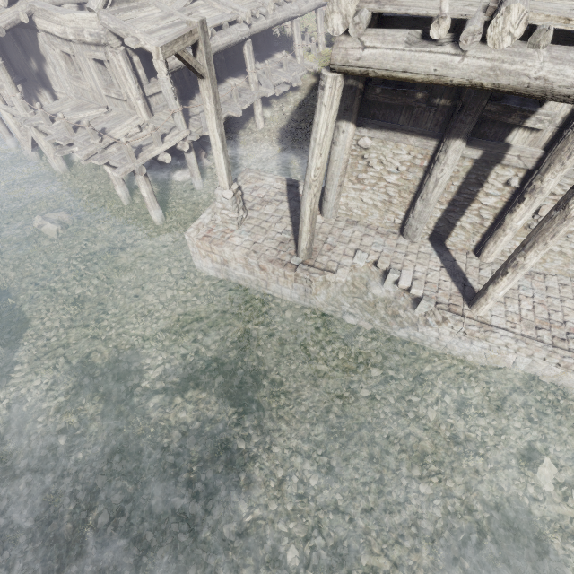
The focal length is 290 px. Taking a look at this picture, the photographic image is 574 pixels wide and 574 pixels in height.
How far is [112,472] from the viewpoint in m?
6.41

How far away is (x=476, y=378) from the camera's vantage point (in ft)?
24.1

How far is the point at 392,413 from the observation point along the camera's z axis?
6.96 metres

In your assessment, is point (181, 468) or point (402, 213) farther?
point (402, 213)

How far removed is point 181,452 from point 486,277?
9.01 meters

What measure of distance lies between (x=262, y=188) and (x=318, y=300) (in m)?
4.59

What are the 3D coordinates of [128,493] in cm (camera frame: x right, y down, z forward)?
(-340, 443, 616)

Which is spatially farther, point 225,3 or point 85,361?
point 225,3

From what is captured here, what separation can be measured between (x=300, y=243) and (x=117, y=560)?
25.3ft

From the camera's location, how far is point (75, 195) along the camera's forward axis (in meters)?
12.9

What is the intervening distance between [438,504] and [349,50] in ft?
27.8

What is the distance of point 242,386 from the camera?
24.6ft

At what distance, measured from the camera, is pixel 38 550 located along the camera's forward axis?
5.61 m

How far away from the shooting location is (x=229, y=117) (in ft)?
40.1

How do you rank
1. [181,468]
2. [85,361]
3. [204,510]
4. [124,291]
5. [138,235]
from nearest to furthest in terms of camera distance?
[204,510] < [181,468] < [85,361] < [124,291] < [138,235]

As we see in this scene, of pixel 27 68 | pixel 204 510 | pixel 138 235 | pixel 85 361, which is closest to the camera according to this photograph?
pixel 204 510

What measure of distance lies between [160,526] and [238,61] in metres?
18.5

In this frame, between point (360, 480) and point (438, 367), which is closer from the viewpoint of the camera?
point (360, 480)

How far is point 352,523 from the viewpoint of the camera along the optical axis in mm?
5746

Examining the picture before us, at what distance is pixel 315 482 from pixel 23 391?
786 centimetres

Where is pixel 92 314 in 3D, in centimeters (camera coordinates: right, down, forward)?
(-616, 87, 911)

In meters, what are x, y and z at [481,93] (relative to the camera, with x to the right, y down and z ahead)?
(3.78, -3.77, 5.59)

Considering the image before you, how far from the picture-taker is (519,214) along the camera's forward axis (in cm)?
693
